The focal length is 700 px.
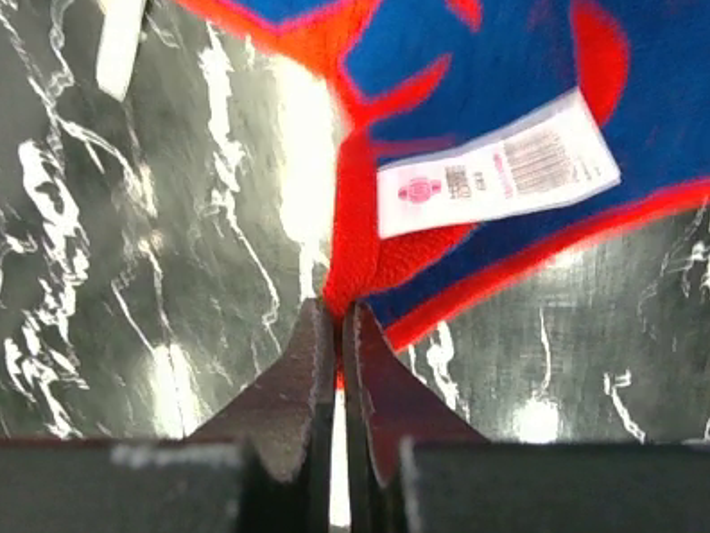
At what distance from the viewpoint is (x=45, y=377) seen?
39.3cm

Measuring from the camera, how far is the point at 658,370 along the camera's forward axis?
0.282m

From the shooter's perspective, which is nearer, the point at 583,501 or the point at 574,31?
the point at 583,501

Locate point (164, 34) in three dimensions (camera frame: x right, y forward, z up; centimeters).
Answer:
(-7.5, 27.0, 9.1)

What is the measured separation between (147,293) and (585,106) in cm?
21.8

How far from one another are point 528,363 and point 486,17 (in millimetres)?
145

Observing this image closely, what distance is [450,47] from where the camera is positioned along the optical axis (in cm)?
23.3

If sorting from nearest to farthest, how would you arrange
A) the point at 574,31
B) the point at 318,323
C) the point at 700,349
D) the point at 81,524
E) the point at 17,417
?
the point at 81,524
the point at 318,323
the point at 574,31
the point at 700,349
the point at 17,417

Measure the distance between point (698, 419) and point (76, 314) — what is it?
0.294 metres

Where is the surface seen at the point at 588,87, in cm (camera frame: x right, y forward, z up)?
(7.7, 22.9, 5.9)

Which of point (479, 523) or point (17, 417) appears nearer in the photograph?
point (479, 523)

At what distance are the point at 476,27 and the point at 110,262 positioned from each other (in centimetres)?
20.7

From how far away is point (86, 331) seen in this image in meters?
0.365

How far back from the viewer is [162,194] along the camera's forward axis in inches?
12.14

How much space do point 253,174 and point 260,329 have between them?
0.257 feet

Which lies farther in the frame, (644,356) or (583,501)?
(644,356)

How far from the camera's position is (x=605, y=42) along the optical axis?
8.85 inches

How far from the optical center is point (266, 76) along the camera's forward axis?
267mm

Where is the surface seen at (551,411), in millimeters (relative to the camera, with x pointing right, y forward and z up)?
(84, 307, -62)

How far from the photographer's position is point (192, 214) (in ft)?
1.013

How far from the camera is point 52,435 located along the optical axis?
41.7 cm

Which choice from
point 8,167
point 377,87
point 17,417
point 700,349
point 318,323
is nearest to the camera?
point 318,323

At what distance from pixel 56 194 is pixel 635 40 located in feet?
0.840
